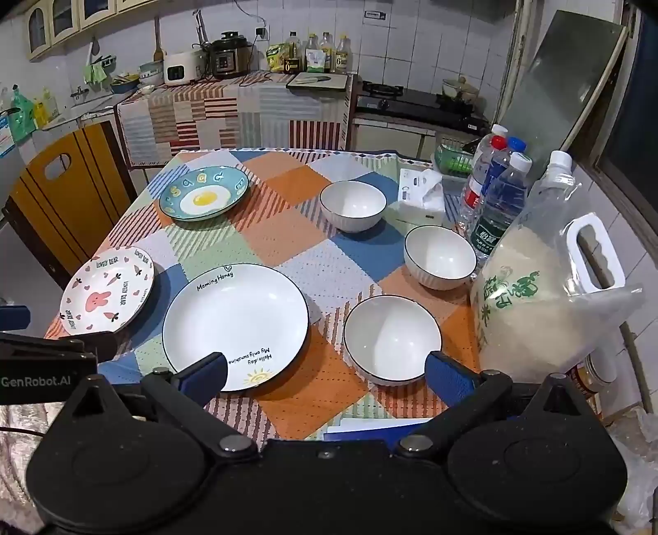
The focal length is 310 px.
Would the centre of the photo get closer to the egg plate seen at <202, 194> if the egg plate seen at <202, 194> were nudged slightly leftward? no
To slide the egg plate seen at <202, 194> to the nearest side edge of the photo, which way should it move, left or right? left
